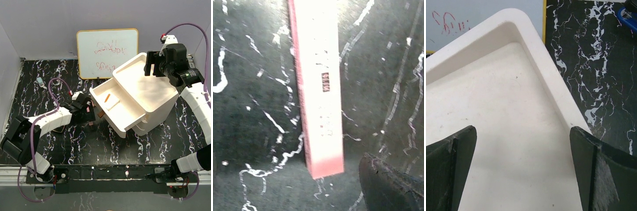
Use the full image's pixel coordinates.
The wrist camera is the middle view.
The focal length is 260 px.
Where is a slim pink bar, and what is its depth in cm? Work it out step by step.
Location: (317, 82)
Edge pixels: (297, 80), (339, 78)
Span in the image = sqrt((339 - 297)^2 + (80 - 78)^2) = 42 px
Physical span ≈ 2.3 cm
Distance = focal length * physical span / span in the image = 260 * 2.3 / 42 = 14.2 cm
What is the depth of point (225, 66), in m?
0.143
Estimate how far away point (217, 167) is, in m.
0.165
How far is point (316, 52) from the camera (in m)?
0.133
